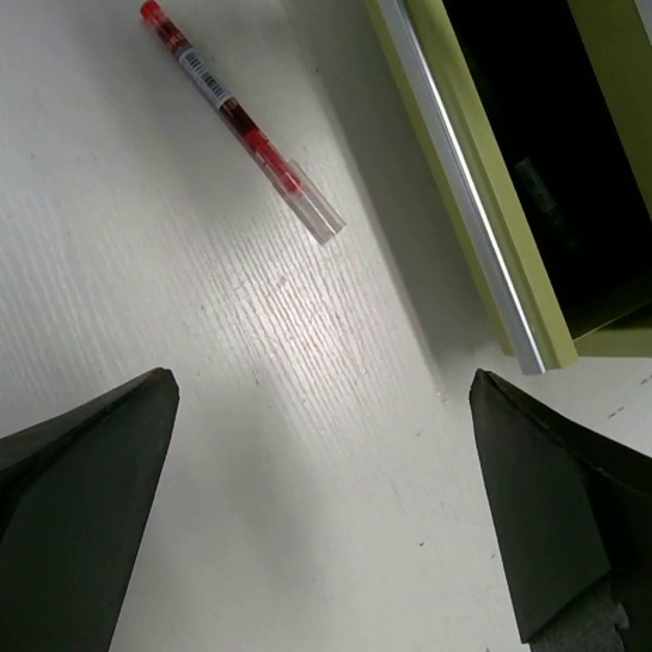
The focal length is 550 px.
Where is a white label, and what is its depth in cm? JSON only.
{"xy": [210, 86], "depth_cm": 26.4}
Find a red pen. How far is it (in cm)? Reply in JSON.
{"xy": [287, 177], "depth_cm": 27.2}
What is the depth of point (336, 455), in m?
0.281
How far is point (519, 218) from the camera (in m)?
0.225
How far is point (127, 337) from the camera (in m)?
0.255
